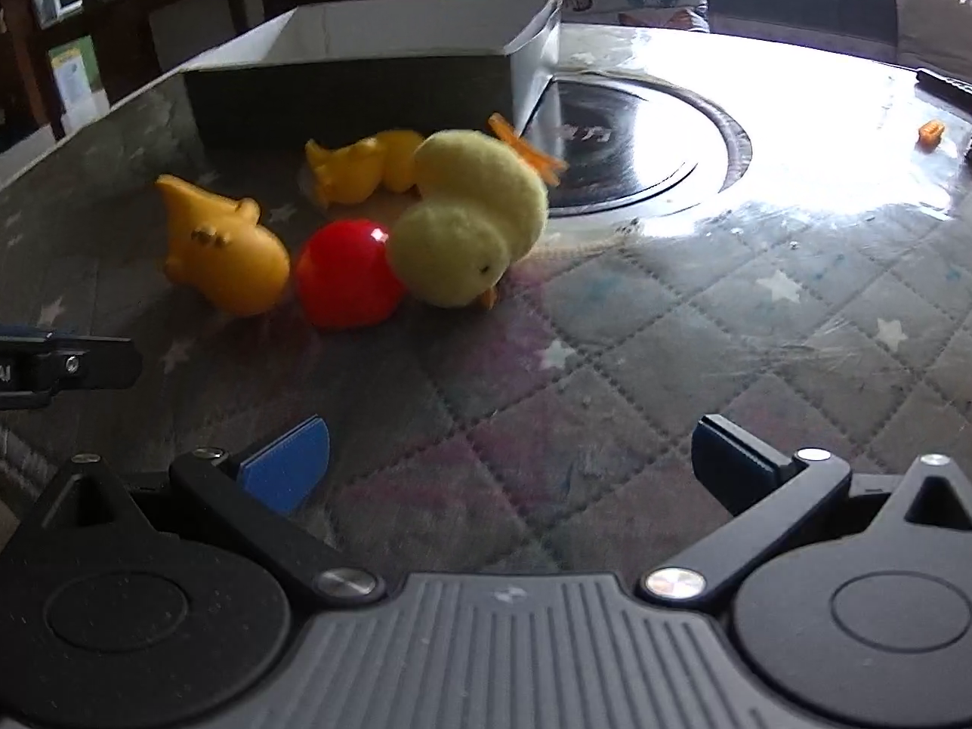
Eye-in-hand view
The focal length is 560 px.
If a printer prints this photo starting from its top edge, which of the dark round disc or the large orange rubber toy near (223, 252) gets printed first? the dark round disc
Which side edge of the image does the dark round disc fail to be nearer to than the fuzzy yellow plush duck, right or left? left
If the large orange rubber toy near (223, 252) shifted slightly left in the frame, would the horizontal distance between the large orange rubber toy near (223, 252) and the dark round disc shrink? no
Is it false that the large orange rubber toy near (223, 252) sits left of the photo's centre? no
Assuming the dark round disc and the large orange rubber toy near (223, 252) were identical in real size, which would cover more pixels, the large orange rubber toy near (223, 252) or the dark round disc? the large orange rubber toy
